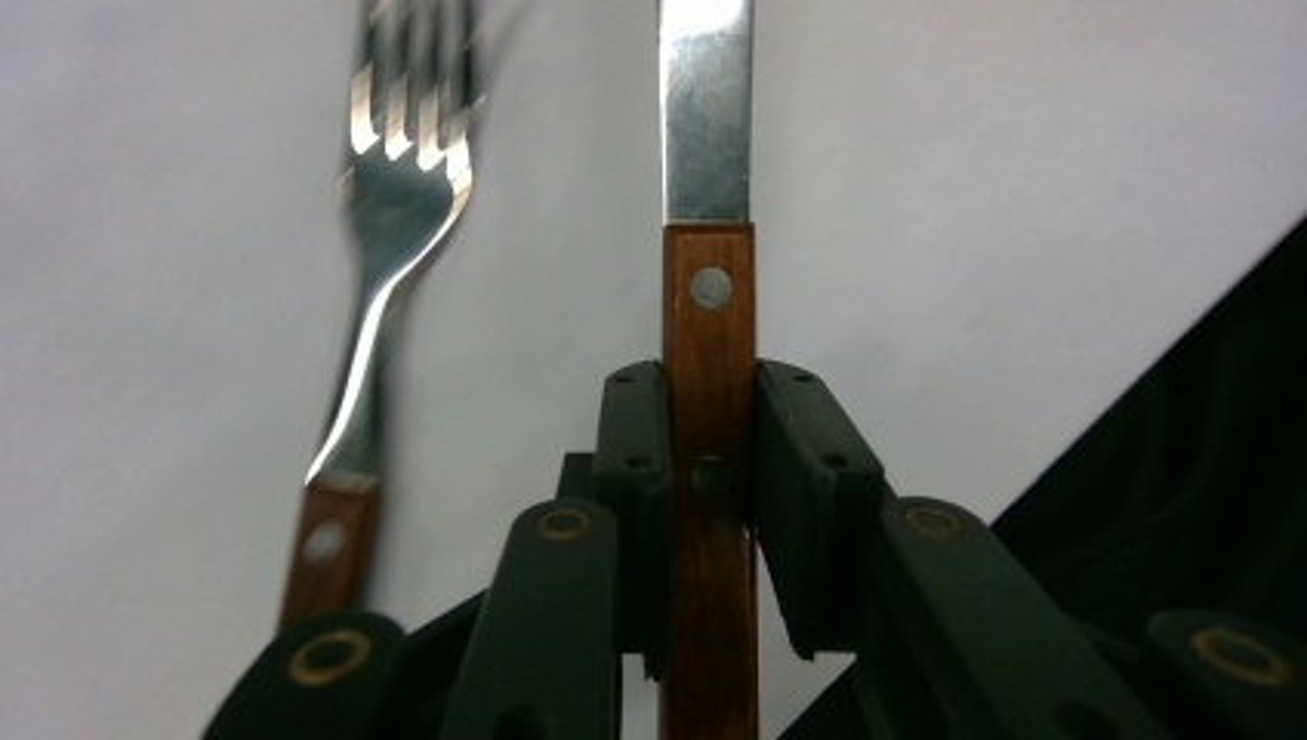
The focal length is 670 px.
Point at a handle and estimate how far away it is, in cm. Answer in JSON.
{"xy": [337, 513], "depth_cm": 13.0}
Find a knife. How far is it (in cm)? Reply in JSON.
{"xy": [695, 383], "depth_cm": 8.8}
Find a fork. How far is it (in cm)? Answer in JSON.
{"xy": [405, 180], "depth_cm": 13.1}
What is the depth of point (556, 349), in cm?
13.4
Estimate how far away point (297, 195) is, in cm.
12.9
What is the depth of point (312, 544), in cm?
12.9
